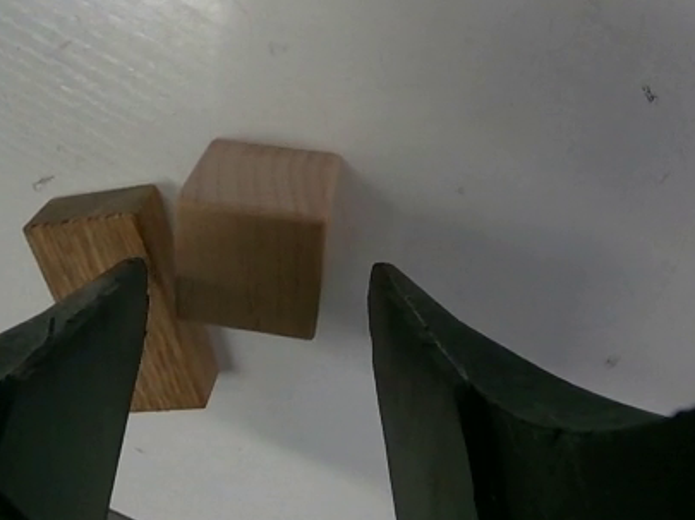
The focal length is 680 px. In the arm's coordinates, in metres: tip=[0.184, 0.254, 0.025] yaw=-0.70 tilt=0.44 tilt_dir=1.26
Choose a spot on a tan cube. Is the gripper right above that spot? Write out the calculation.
Tan cube: pixel (253, 237)
Spot straight below the gripper: (255, 279)
Gap right in the picture ≈ 0.003 m
Gap up in the picture ≈ 0.018 m
Picture right, in the arm's axes = (cos(yaw), sin(yaw)) = (cos(-0.70), sin(-0.70)) = (0.765, -0.644)
Picture up, in the arm's axes = (-sin(yaw), cos(yaw)) = (0.644, 0.765)
Move = gap right × picture right + gap up × picture up = 0.003 × (0.765, -0.644) + 0.018 × (0.644, 0.765) = (0.014, 0.012) m
New position = tip + move = (0.184, 0.254) + (0.014, 0.012) = (0.198, 0.266) m
Length of the move = √(0.014² + 0.012²) = 0.018 m
Lined up (within 0.02 m)? 0.018 < 0.02, so yes
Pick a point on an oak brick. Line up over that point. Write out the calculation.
Oak brick: pixel (83, 247)
Spot straight below the gripper: (255, 279)
Gap right in the picture ≈ -0.042 m
Gap up in the picture ≈ 0.003 m
Picture right, in the arm's axes = (cos(yaw), sin(yaw)) = (cos(-0.70), sin(-0.70)) = (0.765, -0.644)
Picture up, in the arm's axes = (-sin(yaw), cos(yaw)) = (0.644, 0.765)
Move = gap right × picture right + gap up × picture up = -0.042 × (0.765, -0.644) + 0.003 × (0.644, 0.765) = (-0.030, 0.029) m
New position = tip + move = (0.184, 0.254) + (-0.030, 0.029) = (0.154, 0.283) m
Length of the move = √((-0.030)² + 0.029²) = 0.042 m
Lined up before the move (within 0.02 m)? 0.042 ≥ 0.02, so no
